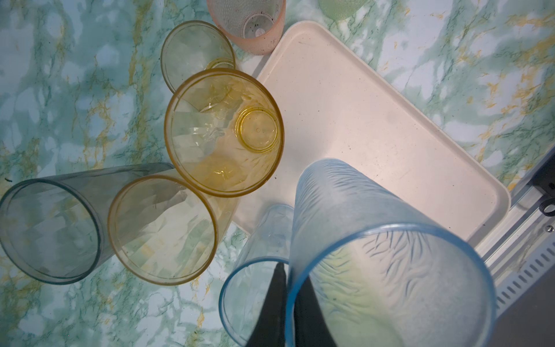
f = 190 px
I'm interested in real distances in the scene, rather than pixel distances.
need distance point <202, 38> to point <504, 241>
Reply in plain English.
A string stretched from point <202, 38> to point <504, 241> would measure 0.480 m.

What's the distance to point <470, 287> from the camera position? Reply in plain English.
The depth of point <470, 287> is 0.084 m.

Please tell me the depth of point <318, 29> as seen from the camera. Reply in plain English.
The camera sees point <318, 29> at a depth of 0.245 m.

I'd like the distance from the camera to point <265, 92>. Reply in plain English.
The z-distance from the camera to point <265, 92> is 0.131 m.

How far is point <513, 57> from me, looking through this camera? Reply in plain English.
The camera is separated from point <513, 57> by 0.252 m.

Tell me how far into the scene point <504, 241> sits, measured from the camera. Reply in plain English.
Point <504, 241> sits 0.291 m from the camera.

